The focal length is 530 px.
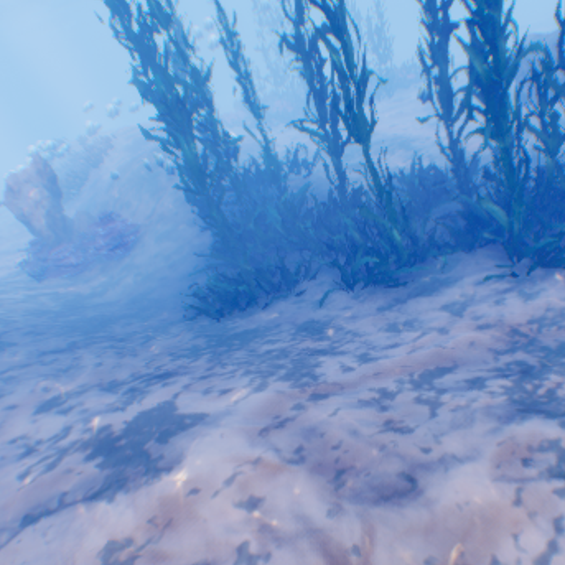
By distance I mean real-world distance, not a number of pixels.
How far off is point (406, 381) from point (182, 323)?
5.05 metres

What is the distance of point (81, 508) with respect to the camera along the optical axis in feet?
15.3

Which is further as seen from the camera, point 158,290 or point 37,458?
point 158,290

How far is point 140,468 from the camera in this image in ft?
16.0

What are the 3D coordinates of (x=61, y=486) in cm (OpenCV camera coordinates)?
(-205, 195, 506)

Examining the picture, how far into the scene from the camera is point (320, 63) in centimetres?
956

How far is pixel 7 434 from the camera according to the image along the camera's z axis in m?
6.49

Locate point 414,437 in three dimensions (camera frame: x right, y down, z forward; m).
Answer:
(1.18, 1.39, 4.48)

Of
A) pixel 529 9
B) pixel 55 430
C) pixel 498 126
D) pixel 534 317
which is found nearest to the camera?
pixel 55 430

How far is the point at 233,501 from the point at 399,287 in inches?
209

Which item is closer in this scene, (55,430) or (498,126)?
(55,430)

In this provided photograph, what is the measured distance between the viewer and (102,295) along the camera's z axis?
13.0 m

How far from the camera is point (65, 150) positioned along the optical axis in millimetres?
26643

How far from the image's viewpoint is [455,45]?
136ft

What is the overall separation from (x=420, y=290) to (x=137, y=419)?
15.5ft

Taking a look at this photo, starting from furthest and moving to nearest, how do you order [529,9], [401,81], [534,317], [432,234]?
[529,9] > [401,81] > [432,234] > [534,317]

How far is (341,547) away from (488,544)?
1110mm

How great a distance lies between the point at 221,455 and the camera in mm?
4652

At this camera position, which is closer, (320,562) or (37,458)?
(320,562)

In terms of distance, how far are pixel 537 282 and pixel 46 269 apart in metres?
12.8

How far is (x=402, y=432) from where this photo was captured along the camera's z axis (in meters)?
4.59

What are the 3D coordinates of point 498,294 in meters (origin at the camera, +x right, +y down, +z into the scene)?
(3.18, 0.18, 7.44)

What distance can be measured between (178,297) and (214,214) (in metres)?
1.84
